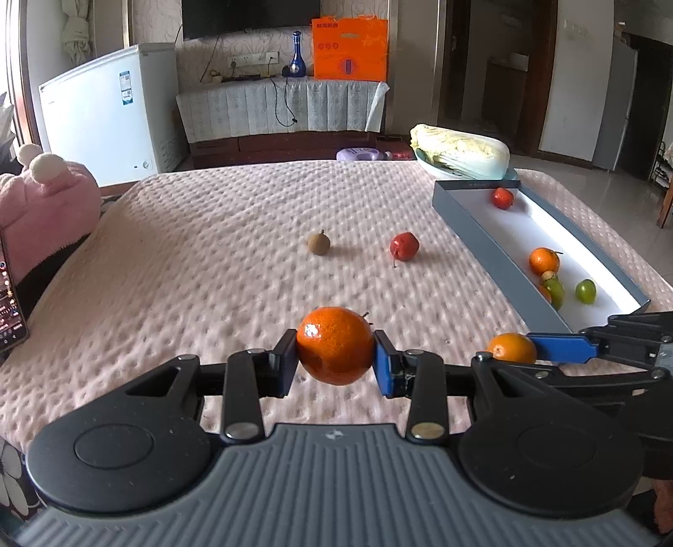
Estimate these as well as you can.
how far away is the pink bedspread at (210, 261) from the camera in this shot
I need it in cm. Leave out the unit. 35.1
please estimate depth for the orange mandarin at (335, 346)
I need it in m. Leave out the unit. 0.132
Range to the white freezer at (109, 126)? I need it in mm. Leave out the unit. 1337
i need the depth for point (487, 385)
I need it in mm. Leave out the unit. 76
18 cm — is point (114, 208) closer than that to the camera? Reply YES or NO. NO
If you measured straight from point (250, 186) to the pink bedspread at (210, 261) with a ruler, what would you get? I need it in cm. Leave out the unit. 20.3
